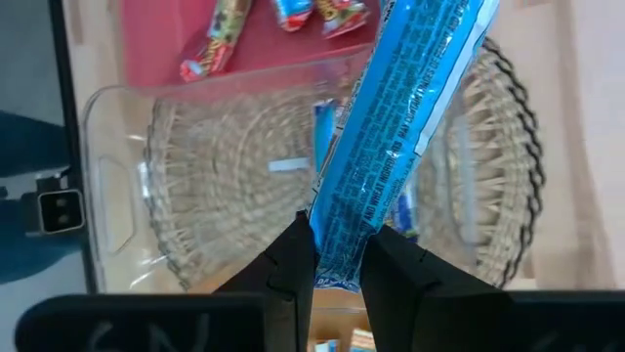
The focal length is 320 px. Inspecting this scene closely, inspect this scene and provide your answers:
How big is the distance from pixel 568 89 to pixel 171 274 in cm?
40.6

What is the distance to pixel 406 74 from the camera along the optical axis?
8.0 centimetres

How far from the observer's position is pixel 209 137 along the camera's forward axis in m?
0.321

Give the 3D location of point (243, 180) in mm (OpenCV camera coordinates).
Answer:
(-66, 7, 314)

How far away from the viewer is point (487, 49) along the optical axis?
25.8cm

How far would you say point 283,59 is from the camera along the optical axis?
0.969 ft

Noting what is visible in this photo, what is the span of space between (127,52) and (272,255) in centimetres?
35.4

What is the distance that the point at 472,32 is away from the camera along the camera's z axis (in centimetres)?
7.9

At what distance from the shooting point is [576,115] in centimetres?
24.9

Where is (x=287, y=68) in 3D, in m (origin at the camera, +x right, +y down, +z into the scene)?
(-0.019, -0.085, 0.260)

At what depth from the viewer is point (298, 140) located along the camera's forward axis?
298 mm

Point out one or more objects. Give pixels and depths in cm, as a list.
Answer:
- held blue bar (399, 117): 8.2 cm

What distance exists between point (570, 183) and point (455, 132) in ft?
0.319

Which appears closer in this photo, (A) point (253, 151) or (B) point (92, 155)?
(A) point (253, 151)

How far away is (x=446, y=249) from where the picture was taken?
274 mm

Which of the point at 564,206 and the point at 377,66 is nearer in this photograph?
the point at 377,66

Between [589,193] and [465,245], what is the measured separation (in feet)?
0.336

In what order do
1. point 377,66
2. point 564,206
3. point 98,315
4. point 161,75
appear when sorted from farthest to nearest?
1. point 161,75
2. point 564,206
3. point 377,66
4. point 98,315
